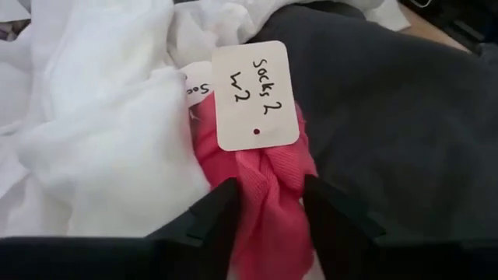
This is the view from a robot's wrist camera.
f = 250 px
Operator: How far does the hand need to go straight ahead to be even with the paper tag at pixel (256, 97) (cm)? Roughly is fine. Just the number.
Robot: 1
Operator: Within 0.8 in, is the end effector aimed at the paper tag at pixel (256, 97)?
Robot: no
